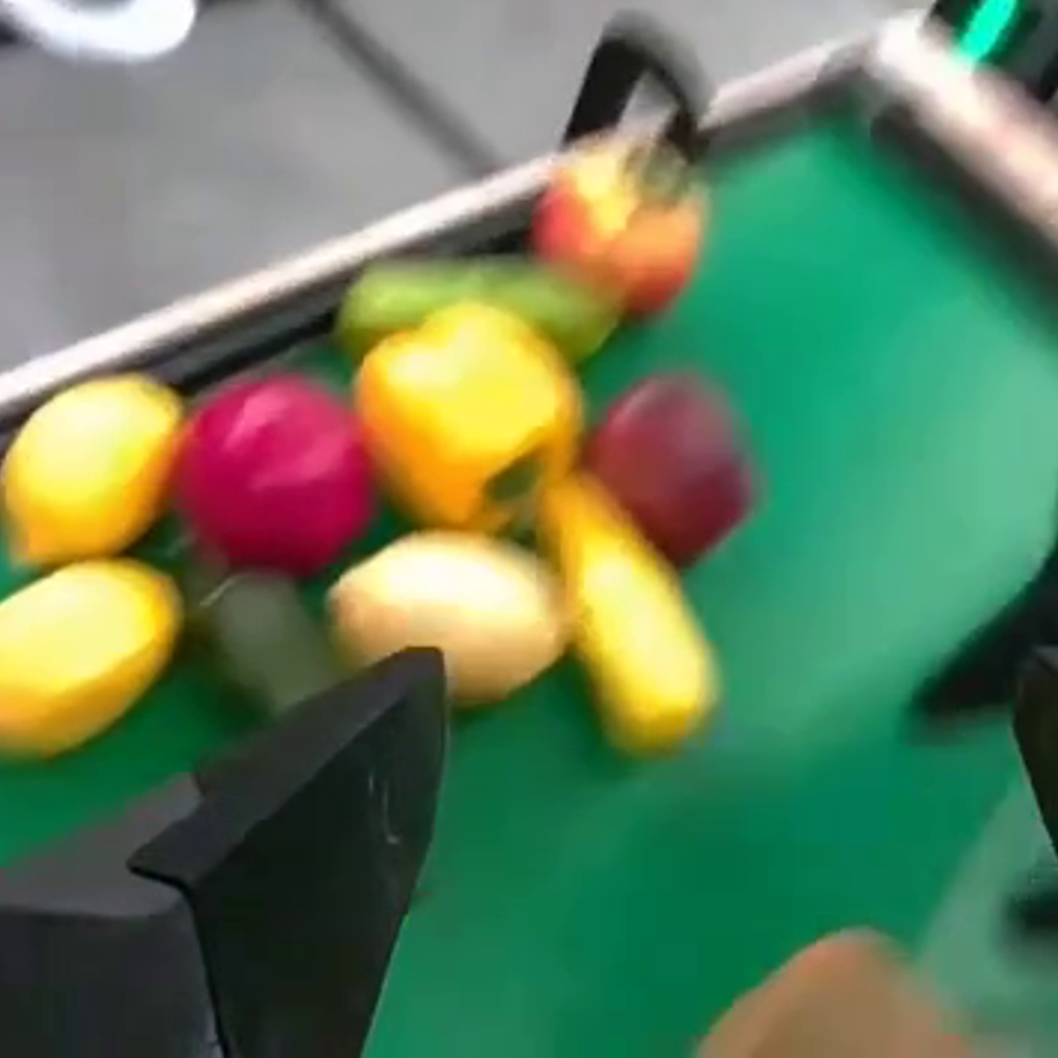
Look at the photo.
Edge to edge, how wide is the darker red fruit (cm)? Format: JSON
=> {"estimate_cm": 7}
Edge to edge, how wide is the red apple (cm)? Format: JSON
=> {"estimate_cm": 6}
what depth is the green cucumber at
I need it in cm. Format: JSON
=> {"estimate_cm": 41}
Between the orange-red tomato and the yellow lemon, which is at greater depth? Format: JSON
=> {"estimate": "orange-red tomato"}
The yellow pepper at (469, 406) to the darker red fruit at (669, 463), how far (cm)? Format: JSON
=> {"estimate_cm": 8}
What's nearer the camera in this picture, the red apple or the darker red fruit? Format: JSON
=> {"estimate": "red apple"}
